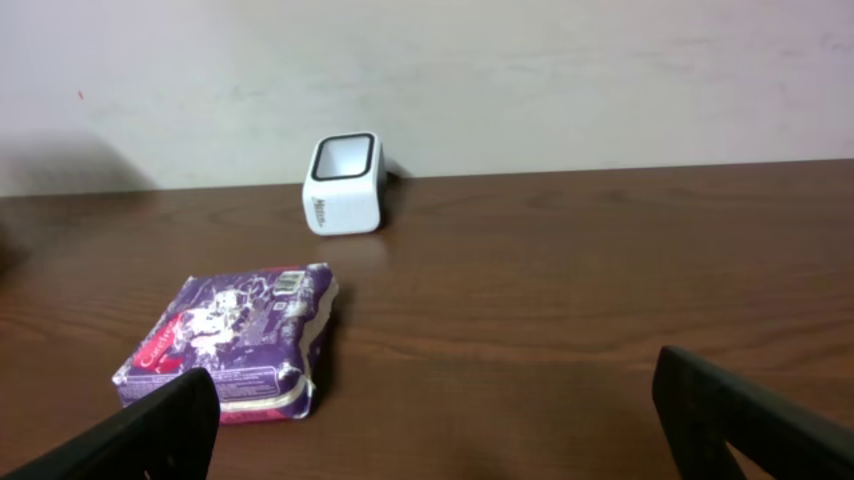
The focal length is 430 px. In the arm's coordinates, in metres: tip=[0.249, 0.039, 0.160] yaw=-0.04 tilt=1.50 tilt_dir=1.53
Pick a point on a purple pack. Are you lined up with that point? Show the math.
Purple pack: pixel (242, 326)
Spot straight below the gripper: below the picture
Offset right in the picture: about -0.139 m
Offset up in the picture: about 0.168 m
Picture right, in the arm's axes = (cos(yaw), sin(yaw)) = (cos(-0.04), sin(-0.04)) = (0.999, -0.040)
Picture up, in the arm's axes = (-sin(yaw), cos(yaw)) = (0.040, 0.999)
Move = offset right * picture right + offset up * picture up = -0.139 * (0.999, -0.040) + 0.168 * (0.040, 0.999) = (-0.132, 0.173) m
Goal = tip + move = (0.249, 0.039) + (-0.132, 0.173) = (0.117, 0.212) m
Length of the move = sqrt((-0.132)^2 + 0.173^2) = 0.218 m
Lined up (within 0.02 m)? 0.218 >= 0.02, so no
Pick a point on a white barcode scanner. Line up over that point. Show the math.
White barcode scanner: pixel (344, 179)
Spot straight below the gripper: below the picture
Offset right in the picture: about -0.101 m
Offset up in the picture: about 0.399 m
Picture right, in the arm's axes = (cos(yaw), sin(yaw)) = (cos(-0.04), sin(-0.04)) = (0.999, -0.040)
Picture up, in the arm's axes = (-sin(yaw), cos(yaw)) = (0.040, 0.999)
Move = offset right * picture right + offset up * picture up = -0.101 * (0.999, -0.040) + 0.399 * (0.040, 0.999) = (-0.085, 0.403) m
Goal = tip + move = (0.249, 0.039) + (-0.085, 0.403) = (0.164, 0.442) m
Length of the move = sqrt((-0.085)^2 + 0.403^2) = 0.412 m
Lined up already (within 0.02 m)? 0.412 >= 0.02, so no
